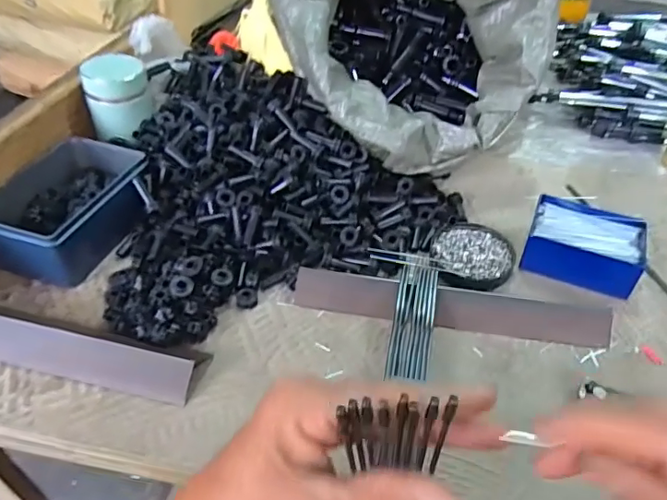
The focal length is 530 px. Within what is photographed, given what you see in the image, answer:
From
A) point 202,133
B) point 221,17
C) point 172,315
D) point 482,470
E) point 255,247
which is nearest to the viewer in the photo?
point 482,470

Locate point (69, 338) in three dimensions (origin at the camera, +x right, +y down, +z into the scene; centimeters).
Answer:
(-21.3, 7.1, 45.0)

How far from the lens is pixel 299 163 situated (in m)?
0.555

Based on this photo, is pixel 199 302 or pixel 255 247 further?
pixel 255 247

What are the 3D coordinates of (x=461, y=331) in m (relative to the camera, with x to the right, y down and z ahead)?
(0.115, 0.073, 0.471)

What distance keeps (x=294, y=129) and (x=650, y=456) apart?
0.479 meters

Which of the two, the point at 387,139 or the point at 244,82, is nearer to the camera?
the point at 387,139

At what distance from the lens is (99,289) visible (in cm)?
51.5

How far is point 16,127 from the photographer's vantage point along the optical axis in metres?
0.530

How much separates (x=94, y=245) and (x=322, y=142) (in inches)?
9.68

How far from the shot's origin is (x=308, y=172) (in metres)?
0.554

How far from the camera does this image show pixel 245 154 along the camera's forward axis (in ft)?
1.850

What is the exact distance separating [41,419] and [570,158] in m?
0.668

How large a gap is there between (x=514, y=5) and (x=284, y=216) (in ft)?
1.166

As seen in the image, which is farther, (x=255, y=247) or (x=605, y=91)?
(x=605, y=91)

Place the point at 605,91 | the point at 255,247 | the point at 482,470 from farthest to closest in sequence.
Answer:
1. the point at 605,91
2. the point at 255,247
3. the point at 482,470

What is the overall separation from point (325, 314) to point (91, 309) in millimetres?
209

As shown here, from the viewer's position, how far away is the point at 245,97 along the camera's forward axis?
597 millimetres

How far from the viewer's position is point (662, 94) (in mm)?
731

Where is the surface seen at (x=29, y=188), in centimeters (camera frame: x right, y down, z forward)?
(-30.7, -6.2, 56.6)

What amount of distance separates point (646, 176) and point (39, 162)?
72.3 cm

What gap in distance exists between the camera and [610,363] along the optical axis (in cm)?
45.2

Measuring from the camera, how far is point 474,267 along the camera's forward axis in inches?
20.72
